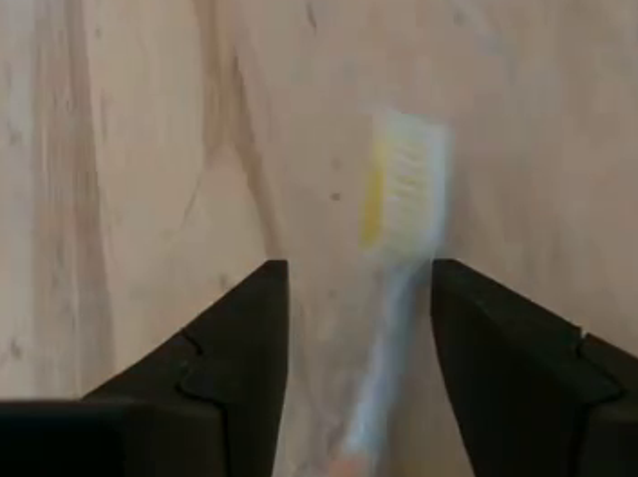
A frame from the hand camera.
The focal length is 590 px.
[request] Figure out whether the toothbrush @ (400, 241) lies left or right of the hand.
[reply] right
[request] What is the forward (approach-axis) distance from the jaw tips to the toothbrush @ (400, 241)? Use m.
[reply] 0.018
